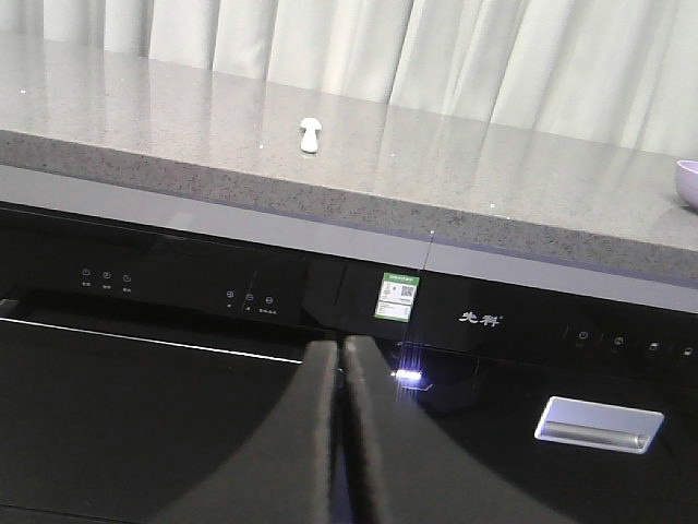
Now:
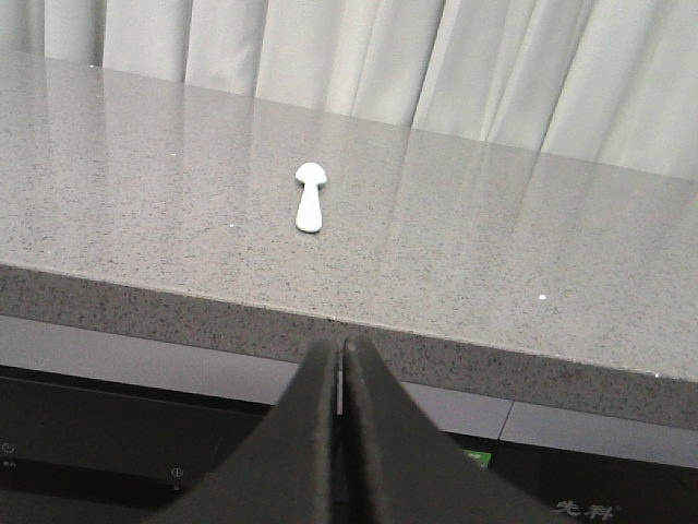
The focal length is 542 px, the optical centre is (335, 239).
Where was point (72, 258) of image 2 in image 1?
[174, 153]
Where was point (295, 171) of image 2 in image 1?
[298, 123]
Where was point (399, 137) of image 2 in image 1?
[378, 109]
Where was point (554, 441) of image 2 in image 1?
[457, 268]
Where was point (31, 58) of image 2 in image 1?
[95, 51]
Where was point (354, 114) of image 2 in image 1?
[344, 93]
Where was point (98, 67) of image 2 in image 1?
[145, 57]
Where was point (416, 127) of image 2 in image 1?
[392, 103]
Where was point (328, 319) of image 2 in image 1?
[322, 186]
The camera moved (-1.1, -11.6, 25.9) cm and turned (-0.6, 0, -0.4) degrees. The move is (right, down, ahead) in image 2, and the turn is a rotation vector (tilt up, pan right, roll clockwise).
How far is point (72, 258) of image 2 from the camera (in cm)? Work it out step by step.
Same point in image 1: (174, 153)
Lens distortion: small
Corrected for the turn = (174, 153) rotated by (0.6, 0, 0.4) degrees = (174, 146)
Shift in y = 146 - 258 = -112 px
Pixels from centre = 146 - 239 = -93 px
Depth = (focal length * move down - pixels from centre * move ahead) / shift = (542 * (-11.6) - (-93) * 25.9) / (-112) = (-6287.2 - (-2408.7)) / (-112) = -3878.5 / (-112) = 34.6 cm
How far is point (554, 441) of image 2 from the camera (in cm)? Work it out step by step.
Same point in image 1: (457, 268)
Lens distortion: small
Corrected for the turn = (457, 268) rotated by (0.6, 0, 0.4) degrees = (457, 263)
Shift in y = 263 - 441 = -178 px
Pixels from centre = 263 - 239 = 24 px
Depth = (focal length * move down - pixels from centre * move ahead) / shift = (542 * (-11.6) - 24 * 25.9) / (-178) = (-6287.2 - 621.6) / (-178) = -6908.8 / (-178) = 38.8 cm
